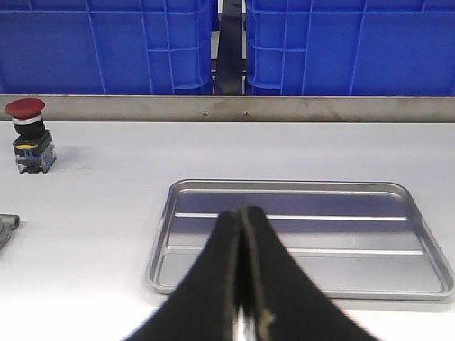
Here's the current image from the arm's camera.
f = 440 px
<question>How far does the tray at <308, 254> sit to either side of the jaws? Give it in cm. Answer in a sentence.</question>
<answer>The side-to-side move that centers the gripper on the tray at <308, 254> is 5.8 cm to the right.</answer>
